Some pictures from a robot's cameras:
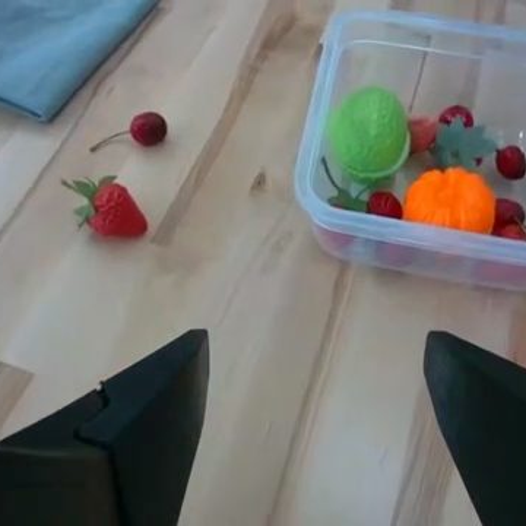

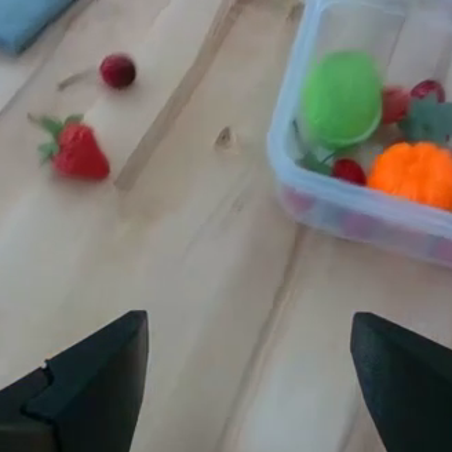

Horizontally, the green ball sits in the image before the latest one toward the right.
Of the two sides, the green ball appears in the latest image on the right.
